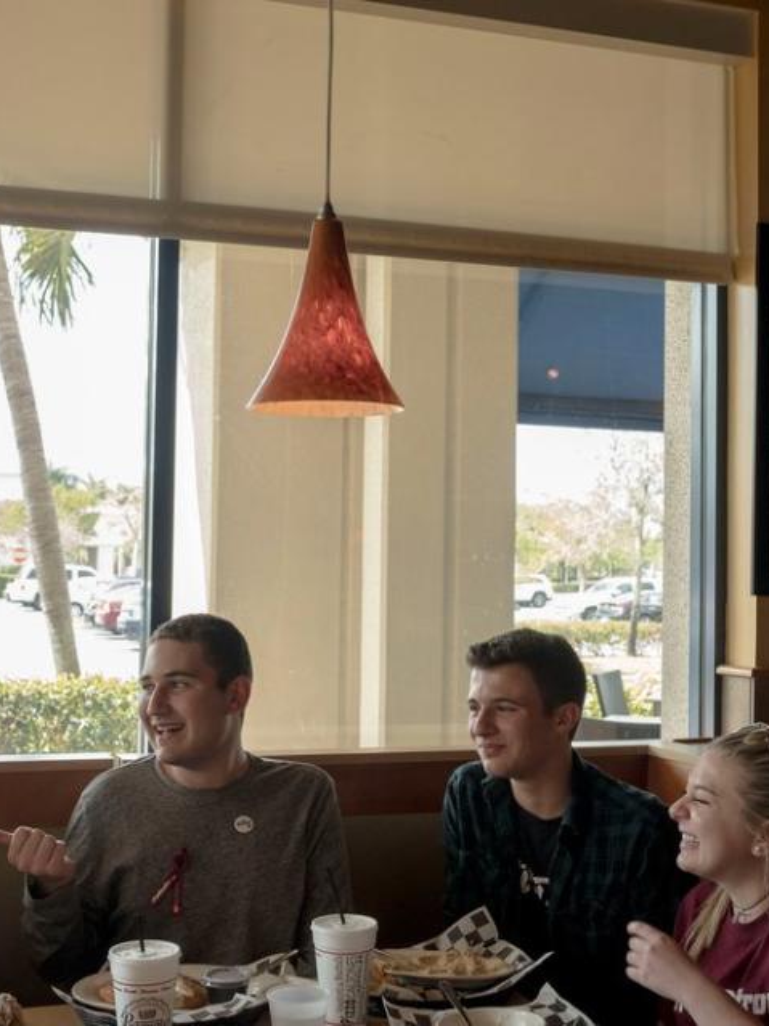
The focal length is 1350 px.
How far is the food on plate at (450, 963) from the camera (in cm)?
215.0
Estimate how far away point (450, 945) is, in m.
2.291
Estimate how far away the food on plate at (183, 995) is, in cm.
193.2
